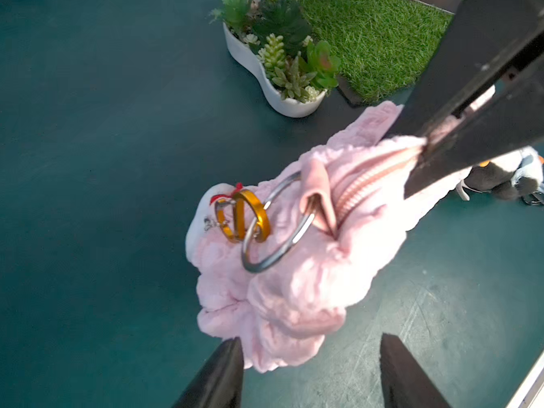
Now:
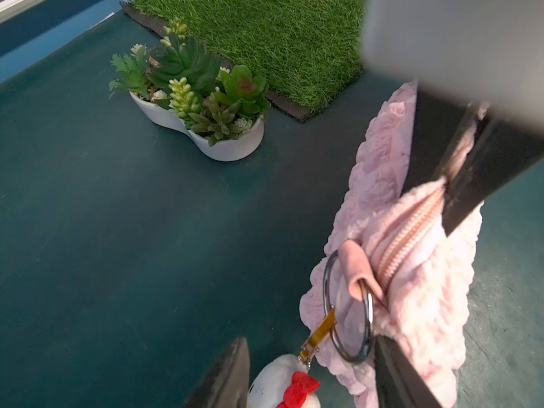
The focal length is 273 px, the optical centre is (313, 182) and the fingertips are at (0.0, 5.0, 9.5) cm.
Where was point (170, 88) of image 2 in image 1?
[266, 39]
